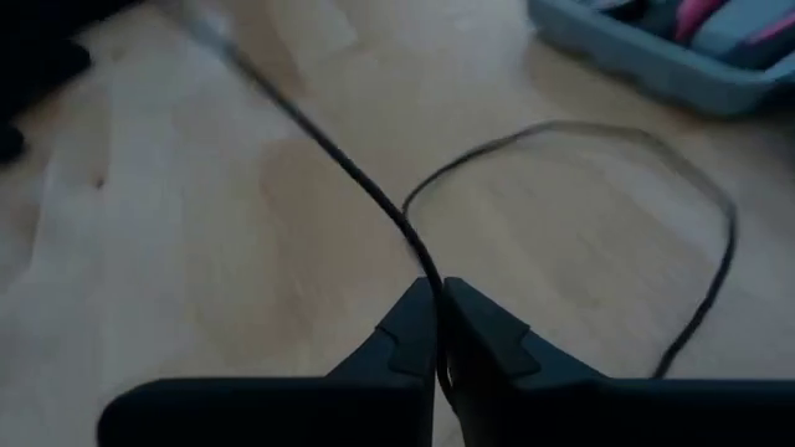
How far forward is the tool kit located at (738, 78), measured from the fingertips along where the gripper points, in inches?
1.9 in

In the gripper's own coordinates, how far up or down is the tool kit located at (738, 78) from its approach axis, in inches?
up: 2.2 in

